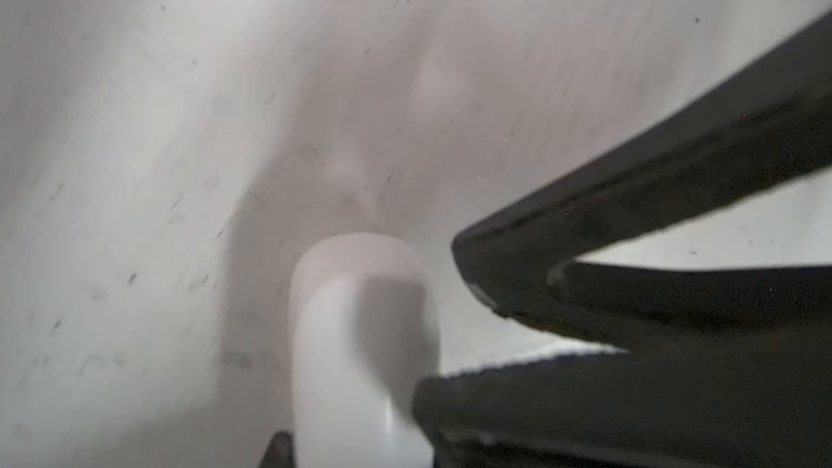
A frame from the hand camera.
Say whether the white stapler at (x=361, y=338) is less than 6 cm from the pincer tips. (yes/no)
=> Yes.
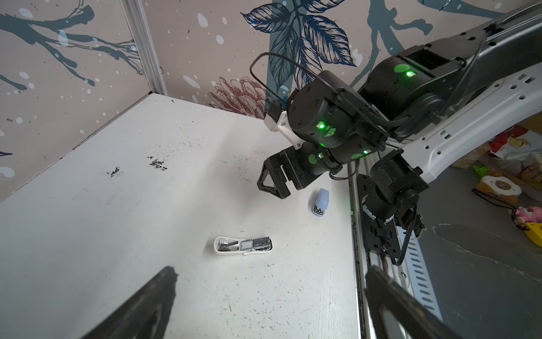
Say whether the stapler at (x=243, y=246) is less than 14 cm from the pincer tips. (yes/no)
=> No.
